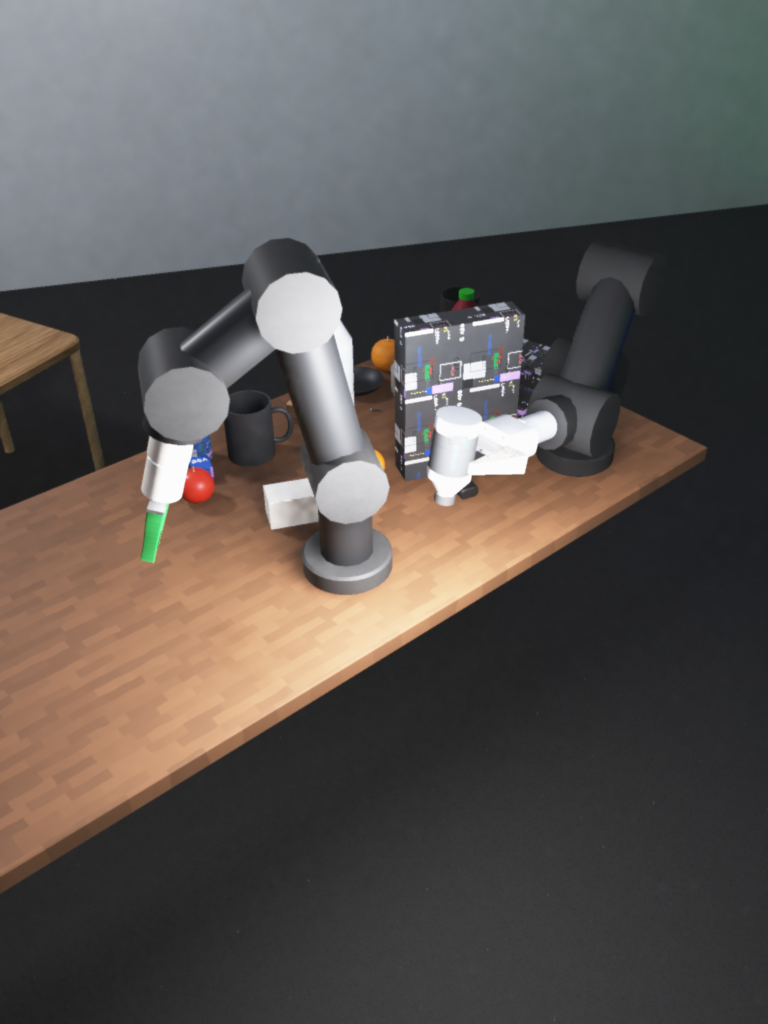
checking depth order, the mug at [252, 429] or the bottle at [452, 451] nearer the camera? The bottle
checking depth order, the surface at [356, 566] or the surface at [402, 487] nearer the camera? The surface at [356, 566]
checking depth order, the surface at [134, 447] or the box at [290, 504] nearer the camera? The box at [290, 504]
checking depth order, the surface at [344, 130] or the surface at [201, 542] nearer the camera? The surface at [201, 542]
